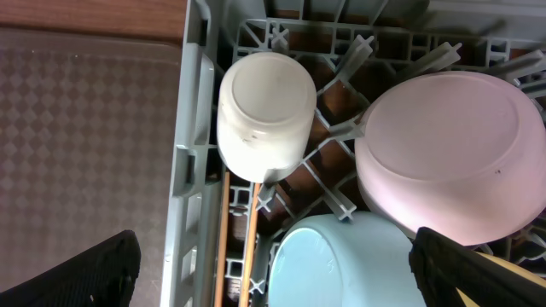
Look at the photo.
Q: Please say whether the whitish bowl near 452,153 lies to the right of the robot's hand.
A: yes
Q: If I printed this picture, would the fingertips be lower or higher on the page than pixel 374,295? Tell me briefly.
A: In the picture, the fingertips appear higher than pixel 374,295.
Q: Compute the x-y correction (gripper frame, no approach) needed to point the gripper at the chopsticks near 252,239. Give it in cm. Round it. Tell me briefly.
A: Go 2cm left and 10cm down.
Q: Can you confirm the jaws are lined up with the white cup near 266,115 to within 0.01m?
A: no
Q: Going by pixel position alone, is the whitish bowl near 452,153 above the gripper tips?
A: Yes.
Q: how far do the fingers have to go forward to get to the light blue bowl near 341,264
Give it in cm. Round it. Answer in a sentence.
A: In the pointing direction, the distance still to close between the jaws and the light blue bowl near 341,264 is 4cm.
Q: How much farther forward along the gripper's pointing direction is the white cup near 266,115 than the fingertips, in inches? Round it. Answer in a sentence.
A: The approach-axis offset between the TCP and the white cup near 266,115 is 3in.
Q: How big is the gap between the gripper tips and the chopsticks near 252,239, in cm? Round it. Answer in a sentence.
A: The straight-line distance between the gripper tips and the chopsticks near 252,239 is 16cm.
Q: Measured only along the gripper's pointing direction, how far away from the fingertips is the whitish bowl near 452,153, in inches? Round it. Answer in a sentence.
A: Measured along the approach axis, the fingertips are short of the whitish bowl near 452,153 by 3in.
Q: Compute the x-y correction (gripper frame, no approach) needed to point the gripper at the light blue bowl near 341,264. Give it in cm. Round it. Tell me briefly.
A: You'd move 4cm right and 5cm down.
